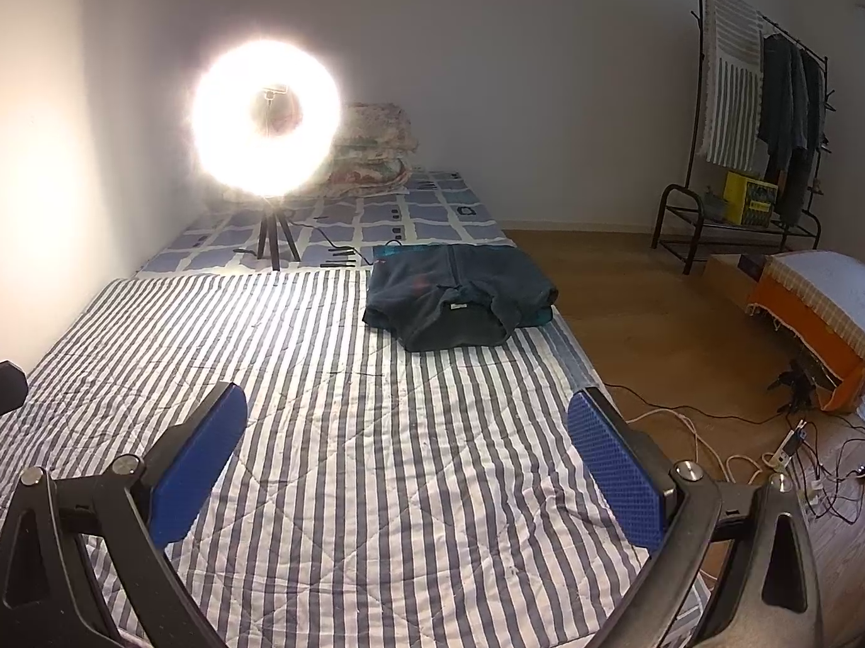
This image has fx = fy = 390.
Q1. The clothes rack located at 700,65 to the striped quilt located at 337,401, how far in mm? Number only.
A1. 2425

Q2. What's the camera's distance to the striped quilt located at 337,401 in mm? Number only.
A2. 498

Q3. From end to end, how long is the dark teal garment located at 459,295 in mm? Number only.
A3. 328

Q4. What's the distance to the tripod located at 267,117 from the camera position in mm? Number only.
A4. 803

